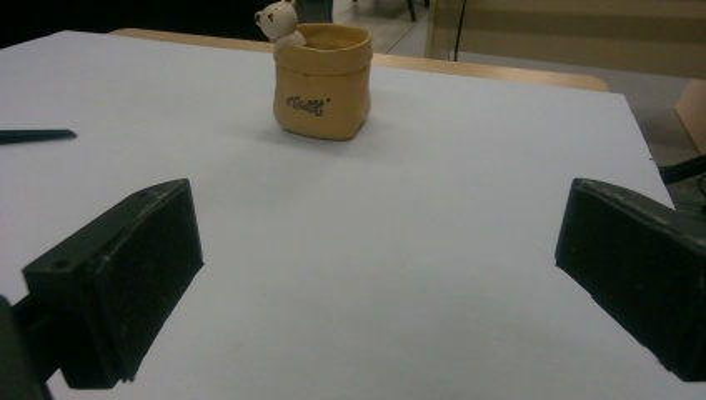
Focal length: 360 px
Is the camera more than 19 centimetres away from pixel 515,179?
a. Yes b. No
a
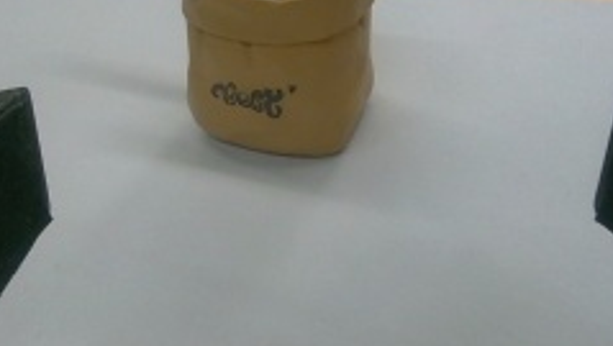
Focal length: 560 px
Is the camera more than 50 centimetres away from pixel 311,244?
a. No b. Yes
a
